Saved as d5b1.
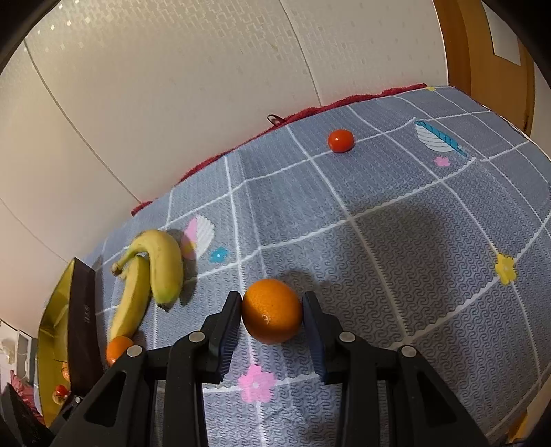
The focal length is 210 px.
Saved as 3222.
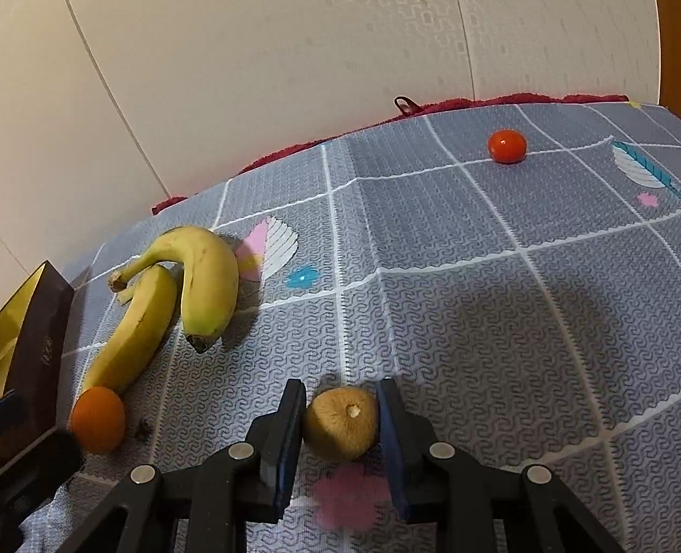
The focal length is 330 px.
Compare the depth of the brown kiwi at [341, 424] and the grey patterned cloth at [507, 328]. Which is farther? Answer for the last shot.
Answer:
the grey patterned cloth
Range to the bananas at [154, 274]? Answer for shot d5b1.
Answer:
16.8 centimetres
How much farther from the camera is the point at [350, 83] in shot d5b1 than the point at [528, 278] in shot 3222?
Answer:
12.7 centimetres
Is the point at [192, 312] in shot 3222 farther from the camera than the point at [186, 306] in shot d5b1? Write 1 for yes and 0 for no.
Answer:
0
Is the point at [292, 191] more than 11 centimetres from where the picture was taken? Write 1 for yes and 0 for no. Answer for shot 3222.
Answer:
1
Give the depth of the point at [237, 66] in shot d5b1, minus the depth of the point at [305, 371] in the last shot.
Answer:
8.6 centimetres
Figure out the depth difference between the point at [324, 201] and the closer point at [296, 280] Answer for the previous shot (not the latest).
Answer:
3.4 centimetres
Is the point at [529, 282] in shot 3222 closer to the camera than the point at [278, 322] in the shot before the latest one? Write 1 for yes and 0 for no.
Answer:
0
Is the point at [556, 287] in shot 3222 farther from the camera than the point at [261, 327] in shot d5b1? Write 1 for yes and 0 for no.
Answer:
1
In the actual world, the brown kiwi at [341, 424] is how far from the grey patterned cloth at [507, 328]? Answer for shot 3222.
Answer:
8.3 centimetres
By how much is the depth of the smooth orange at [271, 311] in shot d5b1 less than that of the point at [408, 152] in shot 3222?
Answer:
15.4 centimetres
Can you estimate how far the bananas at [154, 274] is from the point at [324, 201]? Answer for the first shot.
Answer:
16.8 centimetres
